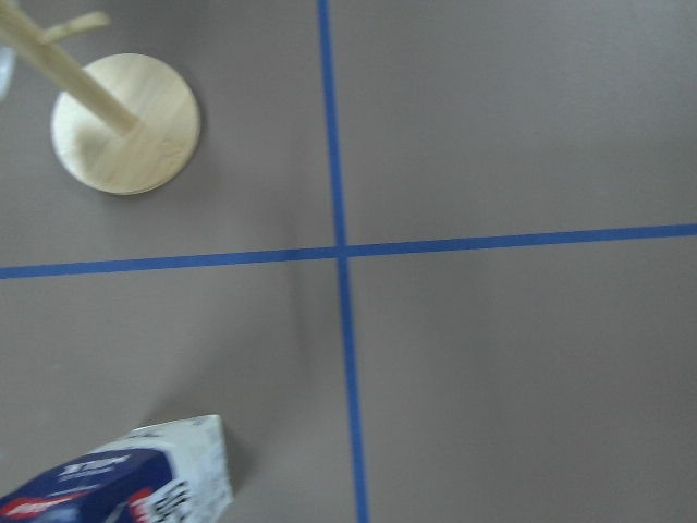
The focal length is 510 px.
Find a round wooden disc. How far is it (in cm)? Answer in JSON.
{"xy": [134, 162], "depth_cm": 44.3}
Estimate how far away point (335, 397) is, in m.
0.42
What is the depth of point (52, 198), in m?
0.45
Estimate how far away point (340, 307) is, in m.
0.43
